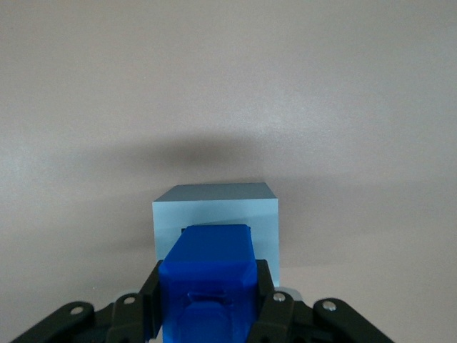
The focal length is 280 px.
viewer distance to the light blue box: 201 mm
